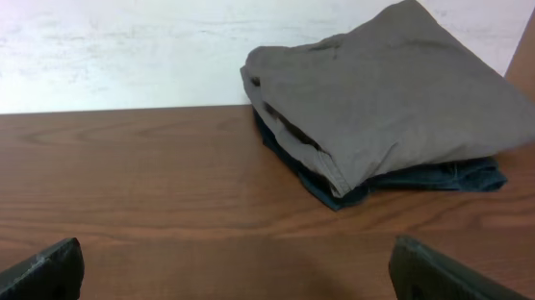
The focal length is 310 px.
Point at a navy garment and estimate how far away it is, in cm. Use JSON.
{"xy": [471, 175], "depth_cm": 37.3}
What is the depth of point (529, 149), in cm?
45.7
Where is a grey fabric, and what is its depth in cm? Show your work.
Location: (381, 101)
Endpoints: (274, 133), (486, 65)
Apparent span = √((486 - 274)² + (133 - 65)²) = 223 px
True span ≈ 26.9 cm
Distance from the camera = focal length · true span / apparent span = 310 · 26.9 / 223 = 37.4 cm
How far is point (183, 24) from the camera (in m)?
0.546
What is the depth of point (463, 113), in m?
0.328
